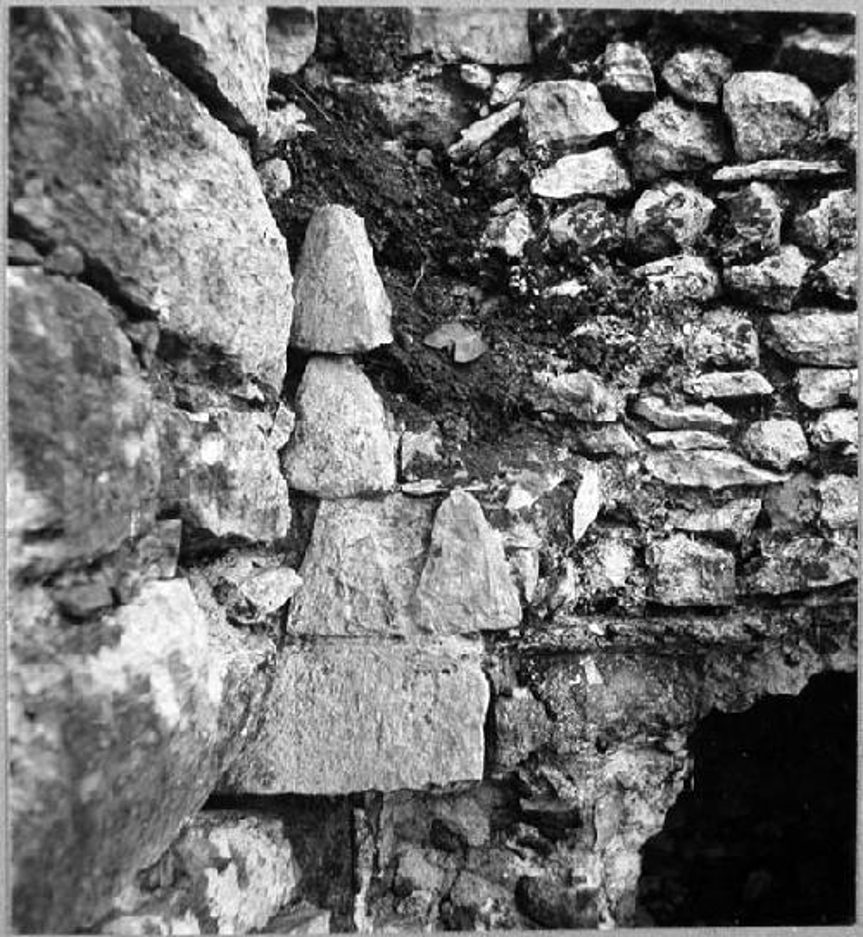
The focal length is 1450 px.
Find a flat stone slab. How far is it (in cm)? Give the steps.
Pixel: (368, 720)
Endpoints: (230, 772), (485, 692)
Span in pixels = sqrt((485 - 230)**2 + (772 - 692)**2) = 267 px
Real span ~ 50.7 cm
Depth = focal length * real span / span in pixels = 1450 * 50.7 / 267 = 275.3 cm
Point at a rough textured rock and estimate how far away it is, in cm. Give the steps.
Pixel: (147, 188)
Endpoints: (19, 26), (282, 375)
Span in pixels = sqrt((282 - 19)**2 + (375 - 26)**2) = 437 px
Real span ~ 71.0 cm
Depth = focal length * real span / span in pixels = 1450 * 71.0 / 437 = 235.6 cm
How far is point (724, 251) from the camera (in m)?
2.840
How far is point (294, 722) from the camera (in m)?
2.742
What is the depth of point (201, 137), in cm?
249.5
